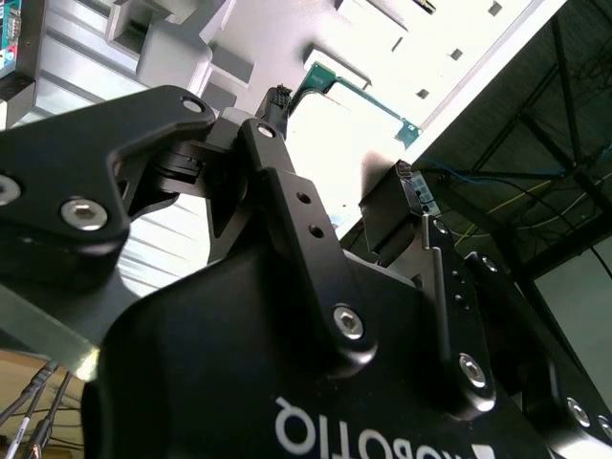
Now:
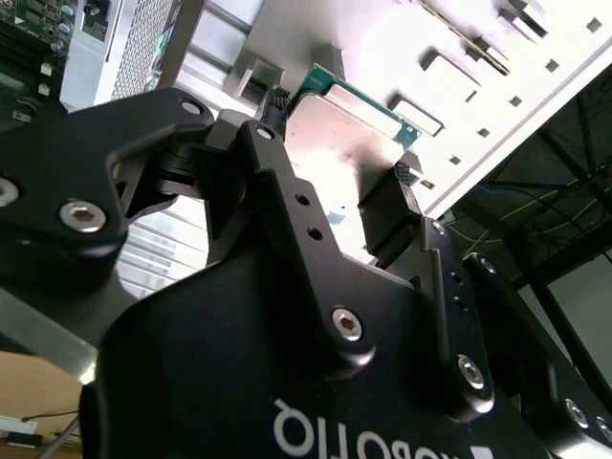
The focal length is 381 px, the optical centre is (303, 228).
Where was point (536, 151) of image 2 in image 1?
[523, 139]
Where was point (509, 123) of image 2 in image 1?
[450, 82]
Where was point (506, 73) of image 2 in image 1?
[432, 11]
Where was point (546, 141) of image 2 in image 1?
[531, 128]
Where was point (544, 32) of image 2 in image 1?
out of view
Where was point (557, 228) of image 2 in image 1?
[546, 222]
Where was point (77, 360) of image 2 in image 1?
on the gripper
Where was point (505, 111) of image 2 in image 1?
[444, 66]
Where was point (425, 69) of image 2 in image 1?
[337, 9]
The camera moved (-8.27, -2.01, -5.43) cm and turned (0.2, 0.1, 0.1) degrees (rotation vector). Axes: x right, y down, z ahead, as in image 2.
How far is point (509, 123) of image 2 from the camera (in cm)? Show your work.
In image 1: (450, 82)
Lens distortion: small
With the camera's turn undone = (450, 82) rotated by (-0.2, -0.1, -0.1) degrees = (449, 83)
Parallax in x = 449 - 509 = -60 px
Pixels from centre = 449 - 303 = 146 px
Depth = (focal length · move right - pixels from centre · move ahead) / parallax = (381 · (-8.27) - 146 · (-5.43)) / (-60) = (-3150.87 - (-792.78)) / (-60) = -2358.09 / (-60) = 39.3 cm
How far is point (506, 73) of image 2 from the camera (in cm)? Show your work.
In image 1: (432, 11)
Lens distortion: small
With the camera's turn undone = (432, 11) rotated by (-0.2, -0.1, -0.1) degrees = (431, 13)
Parallax in x = 431 - 506 = -75 px
Pixels from centre = 431 - 303 = 128 px
Depth = (focal length · move right - pixels from centre · move ahead) / parallax = (381 · (-8.27) - 128 · (-5.43)) / (-75) = (-3150.87 - (-695.04)) / (-75) = -2455.83 / (-75) = 32.7 cm
